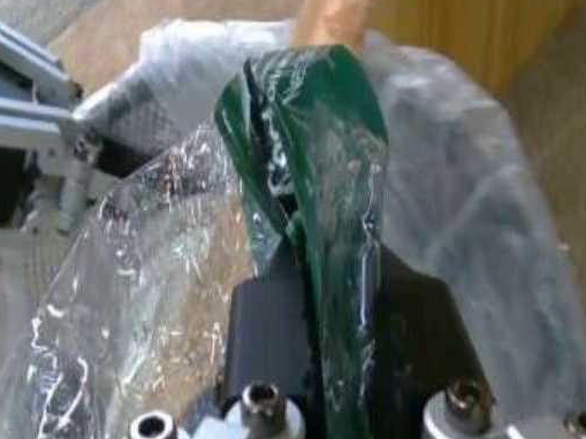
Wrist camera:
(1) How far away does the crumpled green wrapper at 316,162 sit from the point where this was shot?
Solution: approximately 11.4 cm
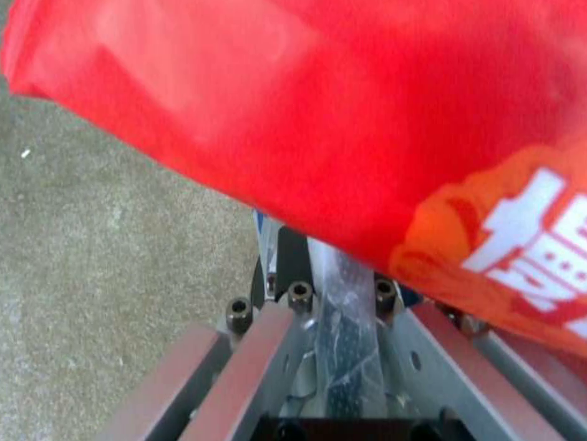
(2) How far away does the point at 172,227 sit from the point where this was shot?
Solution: approximately 44.8 cm
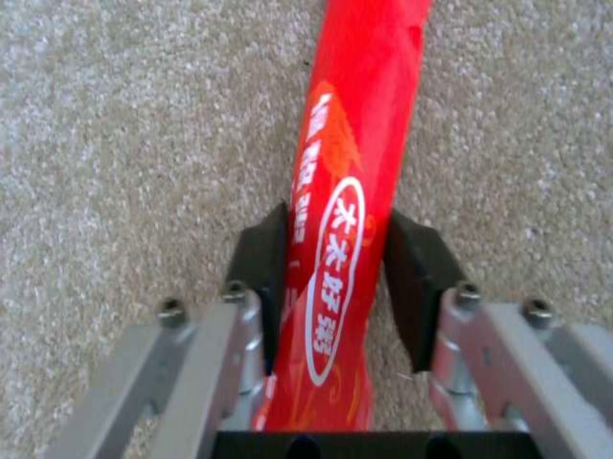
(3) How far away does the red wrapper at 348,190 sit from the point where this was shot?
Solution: approximately 11.7 cm
